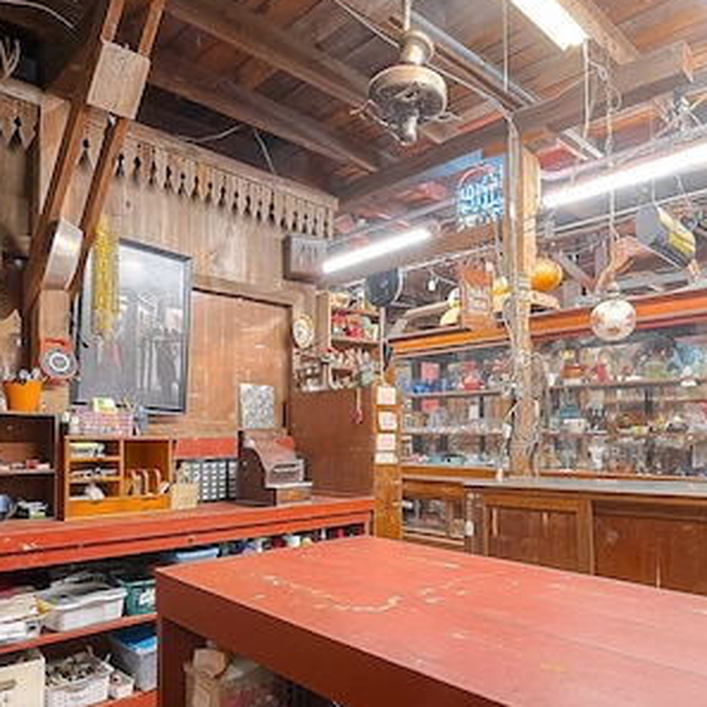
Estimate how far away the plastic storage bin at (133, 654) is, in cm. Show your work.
Edge pixels: (143, 624), (143, 692)
Physical size ≈ 33.0 cm
Size in the image = 692 - 624 = 68 px
Focal length ≈ 640 px
Distance from the camera = focal length × physical size / size in the image = 640 × 33.0 / 68 = 310.6 cm
